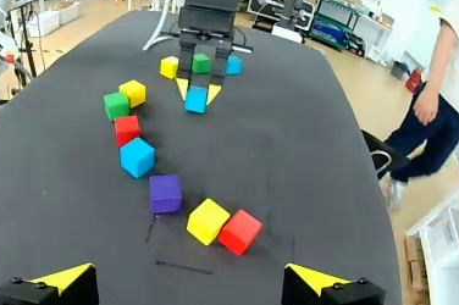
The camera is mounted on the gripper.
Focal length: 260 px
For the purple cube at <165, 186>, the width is 0.03 m.
